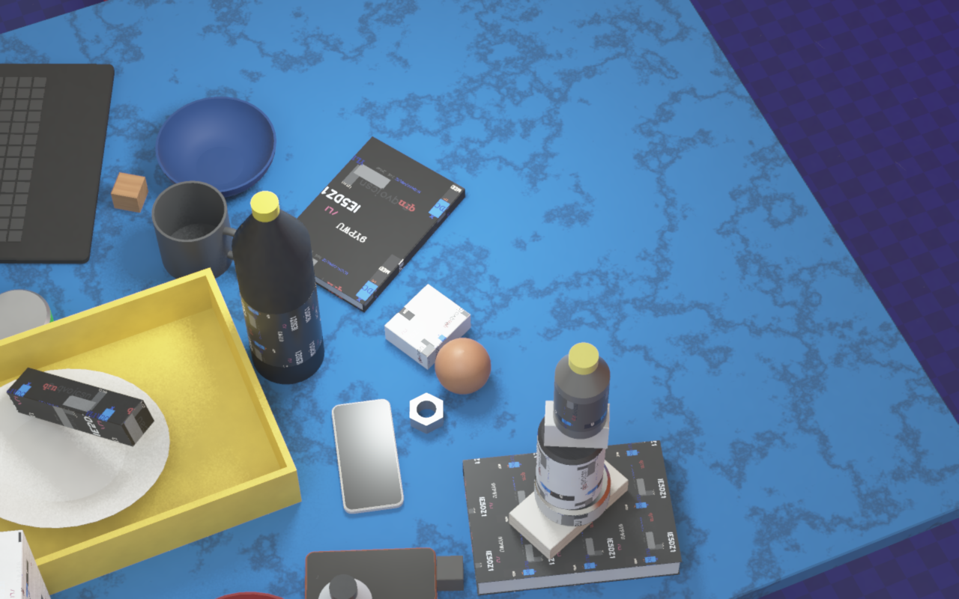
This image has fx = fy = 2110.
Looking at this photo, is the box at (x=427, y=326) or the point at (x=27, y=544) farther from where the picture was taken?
the box at (x=427, y=326)

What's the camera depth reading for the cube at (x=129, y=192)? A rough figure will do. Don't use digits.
nine feet

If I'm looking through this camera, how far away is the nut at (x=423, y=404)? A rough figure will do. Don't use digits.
eight feet

